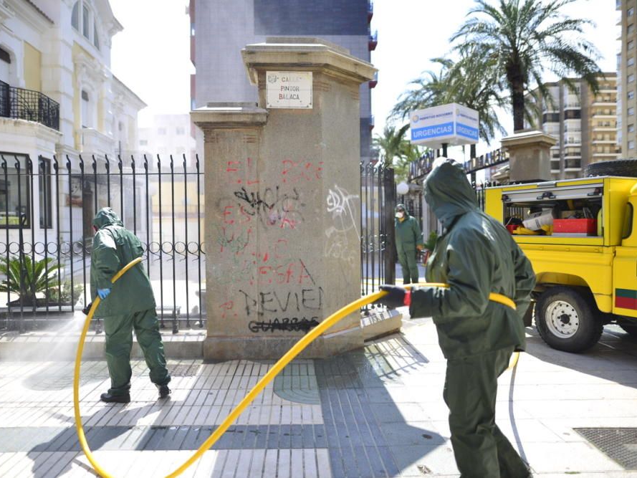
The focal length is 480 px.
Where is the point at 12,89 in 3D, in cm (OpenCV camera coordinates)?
(-1124, -550, 1730)

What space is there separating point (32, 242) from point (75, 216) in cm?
1523

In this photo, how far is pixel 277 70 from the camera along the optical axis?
5.97m

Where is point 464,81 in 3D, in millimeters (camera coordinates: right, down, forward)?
(5284, -5709, 17563)

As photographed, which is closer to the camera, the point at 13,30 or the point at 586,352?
the point at 586,352

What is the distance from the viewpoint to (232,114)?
5.86 meters

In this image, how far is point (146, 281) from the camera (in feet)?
16.1

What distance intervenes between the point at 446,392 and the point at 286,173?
12.5ft

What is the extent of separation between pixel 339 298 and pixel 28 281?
4609mm

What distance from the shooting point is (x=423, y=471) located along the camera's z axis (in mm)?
3384

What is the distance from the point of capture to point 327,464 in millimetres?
3486

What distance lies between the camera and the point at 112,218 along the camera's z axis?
4955mm

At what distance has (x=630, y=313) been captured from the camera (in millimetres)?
5733

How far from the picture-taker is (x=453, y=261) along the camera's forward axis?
103 inches

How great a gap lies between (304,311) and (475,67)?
562 inches

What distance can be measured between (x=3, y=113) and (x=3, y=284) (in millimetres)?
12572

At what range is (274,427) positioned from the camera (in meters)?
4.11

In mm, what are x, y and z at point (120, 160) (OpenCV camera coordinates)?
(-2512, -991, 6019)

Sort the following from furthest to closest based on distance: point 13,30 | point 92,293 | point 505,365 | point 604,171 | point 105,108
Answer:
point 105,108 > point 13,30 > point 604,171 > point 92,293 > point 505,365

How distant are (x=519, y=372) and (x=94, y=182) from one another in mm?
5747

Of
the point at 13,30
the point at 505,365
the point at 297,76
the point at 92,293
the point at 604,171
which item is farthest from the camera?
the point at 13,30

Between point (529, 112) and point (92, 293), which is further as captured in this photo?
point (529, 112)

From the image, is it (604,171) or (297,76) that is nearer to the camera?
(297,76)
